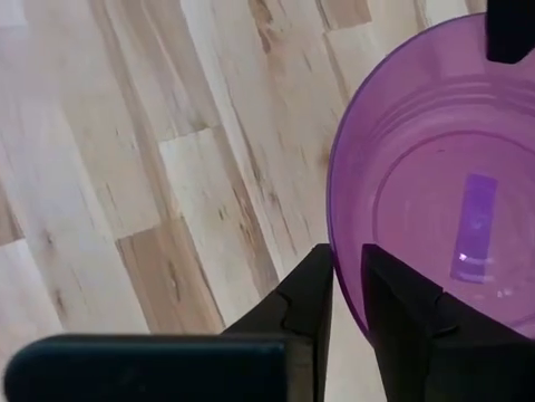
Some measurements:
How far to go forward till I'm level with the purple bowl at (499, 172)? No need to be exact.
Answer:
3 cm.
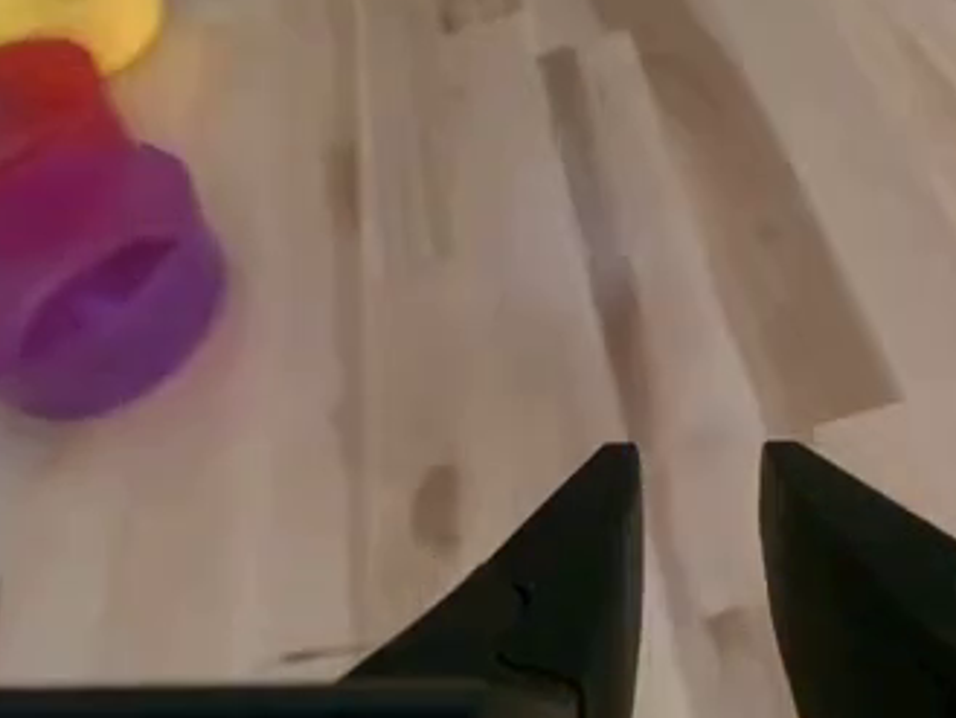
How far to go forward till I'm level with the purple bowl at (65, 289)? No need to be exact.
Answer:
29 cm.
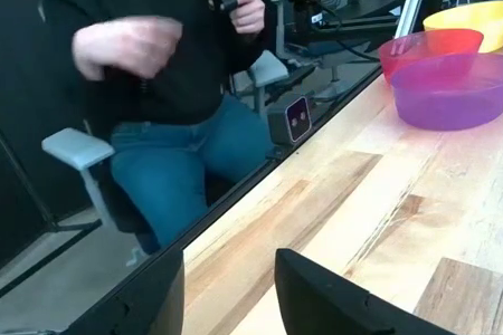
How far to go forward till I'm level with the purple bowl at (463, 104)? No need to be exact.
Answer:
27 cm.
